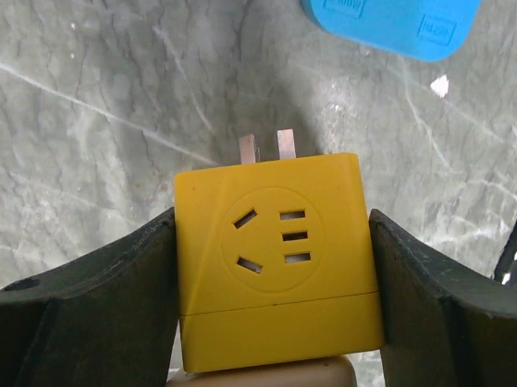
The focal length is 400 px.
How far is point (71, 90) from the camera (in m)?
0.15
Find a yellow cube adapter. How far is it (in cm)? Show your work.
Location: (280, 299)
Opposite edges: (260, 162), (285, 361)
Size in pixels = √((285 - 260)² + (361 - 162)²) = 201 px
True size ≈ 5.6 cm
Distance from the camera = focal length × true size / size in pixels = 400 × 5.6 / 201 = 11.1 cm
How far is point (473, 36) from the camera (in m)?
0.17
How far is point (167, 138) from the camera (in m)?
0.16
